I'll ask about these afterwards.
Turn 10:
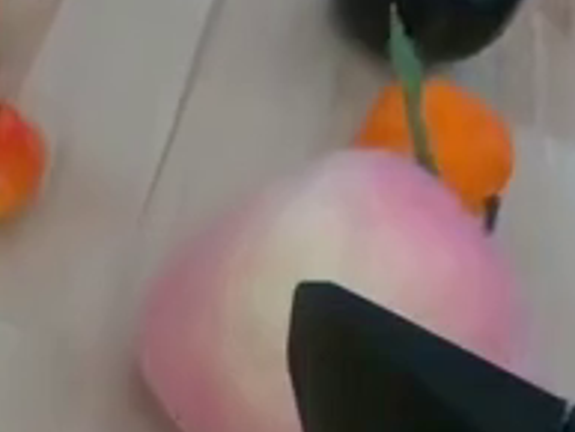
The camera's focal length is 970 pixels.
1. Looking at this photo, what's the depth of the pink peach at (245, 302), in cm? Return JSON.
{"value_cm": 18.9}
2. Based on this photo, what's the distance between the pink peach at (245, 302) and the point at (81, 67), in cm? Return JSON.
{"value_cm": 12.0}
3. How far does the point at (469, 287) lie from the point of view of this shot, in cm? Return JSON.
{"value_cm": 19.2}
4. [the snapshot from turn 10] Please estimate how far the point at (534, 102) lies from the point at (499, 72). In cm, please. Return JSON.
{"value_cm": 1.5}
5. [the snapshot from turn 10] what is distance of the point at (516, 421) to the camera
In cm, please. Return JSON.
{"value_cm": 7.9}
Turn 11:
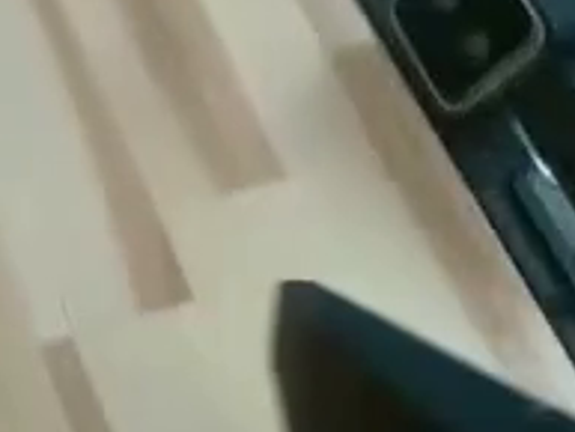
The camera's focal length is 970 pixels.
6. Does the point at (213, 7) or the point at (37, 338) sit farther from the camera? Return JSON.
{"value": "point at (213, 7)"}
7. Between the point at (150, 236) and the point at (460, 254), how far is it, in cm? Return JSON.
{"value_cm": 9.3}
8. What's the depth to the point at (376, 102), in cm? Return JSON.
{"value_cm": 31.4}
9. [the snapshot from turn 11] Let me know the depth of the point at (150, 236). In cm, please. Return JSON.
{"value_cm": 26.1}
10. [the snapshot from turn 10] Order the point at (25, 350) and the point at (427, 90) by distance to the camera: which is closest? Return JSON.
{"value": "point at (25, 350)"}
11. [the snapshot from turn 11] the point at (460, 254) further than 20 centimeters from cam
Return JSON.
{"value": true}
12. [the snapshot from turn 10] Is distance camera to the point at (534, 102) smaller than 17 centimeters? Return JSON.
{"value": false}
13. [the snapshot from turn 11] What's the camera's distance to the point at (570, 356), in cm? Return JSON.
{"value_cm": 29.9}
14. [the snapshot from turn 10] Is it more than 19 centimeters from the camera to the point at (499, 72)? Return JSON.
{"value": true}
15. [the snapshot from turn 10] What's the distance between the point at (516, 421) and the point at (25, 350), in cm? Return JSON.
{"value_cm": 16.9}
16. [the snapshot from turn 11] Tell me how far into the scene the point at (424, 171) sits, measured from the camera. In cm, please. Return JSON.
{"value_cm": 30.8}
